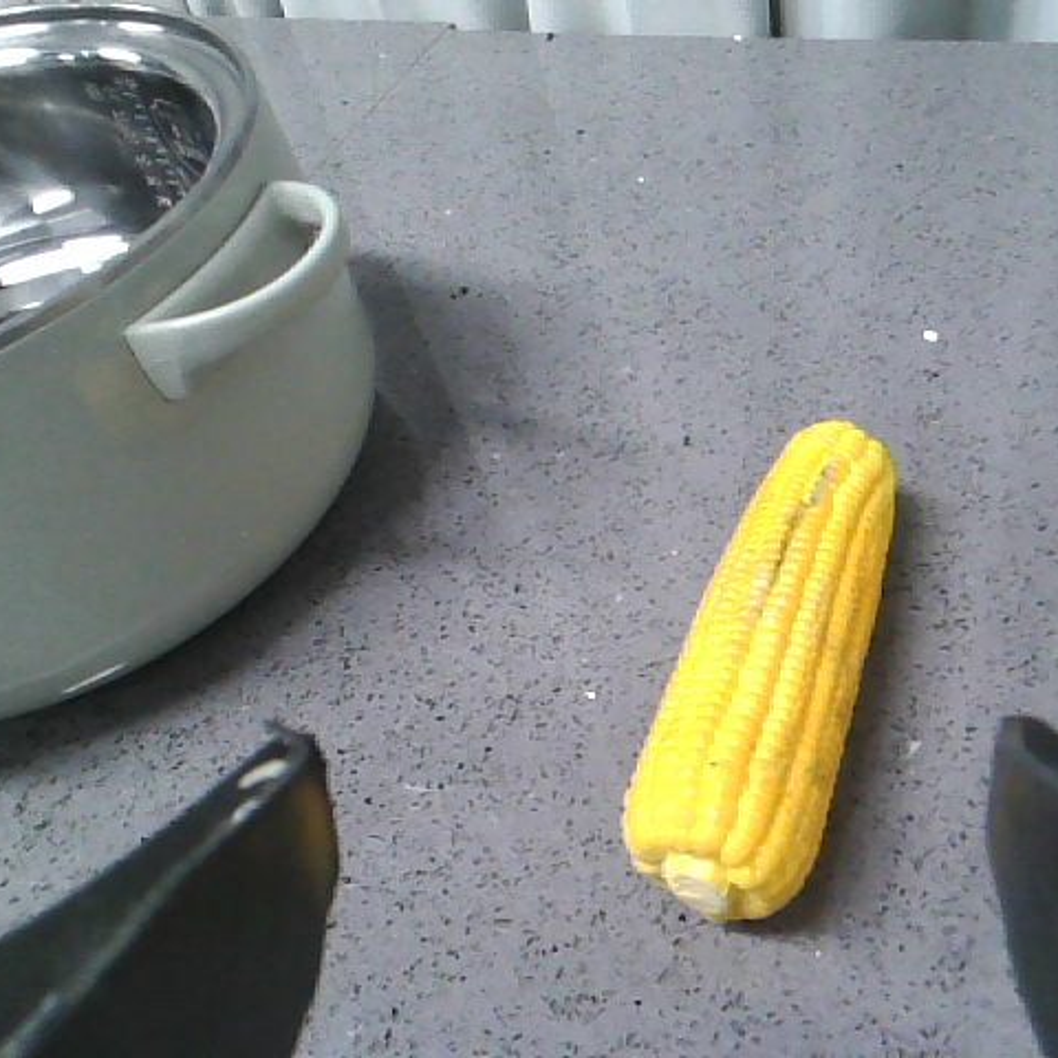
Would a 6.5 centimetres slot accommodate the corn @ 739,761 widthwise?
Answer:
Yes.
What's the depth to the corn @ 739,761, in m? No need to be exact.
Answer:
About 0.26 metres.
